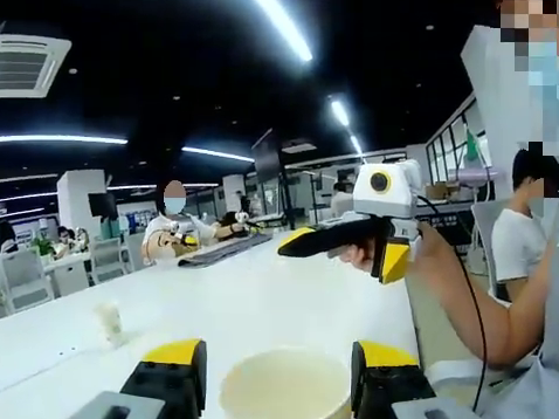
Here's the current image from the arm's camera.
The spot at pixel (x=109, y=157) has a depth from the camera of 15.1 ft.
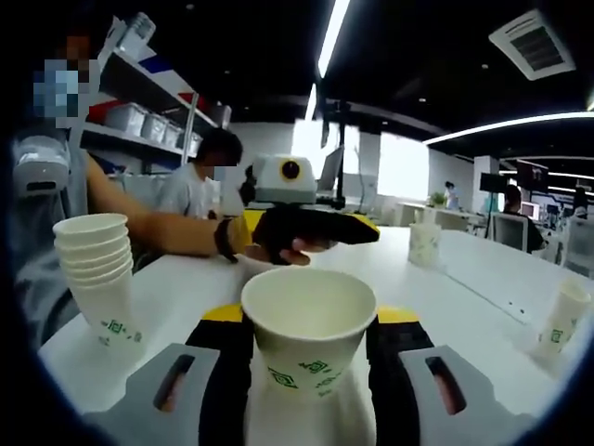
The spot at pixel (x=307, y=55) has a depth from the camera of 7.4 ft.
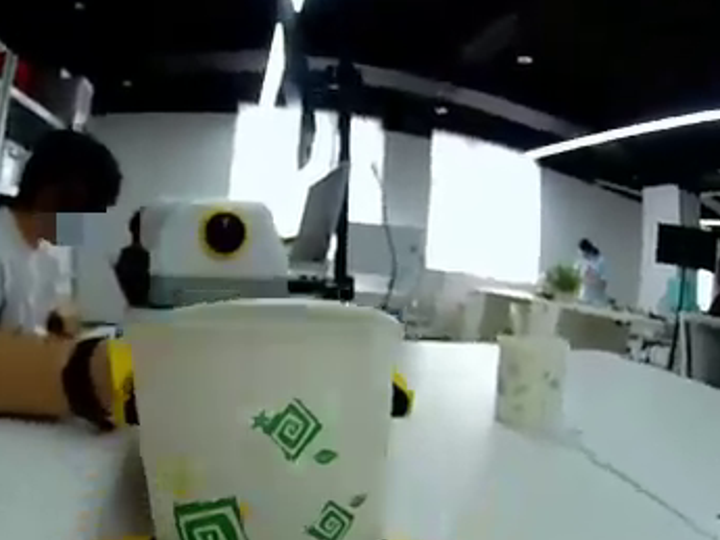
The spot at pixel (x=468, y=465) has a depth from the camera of 1.0 ft.
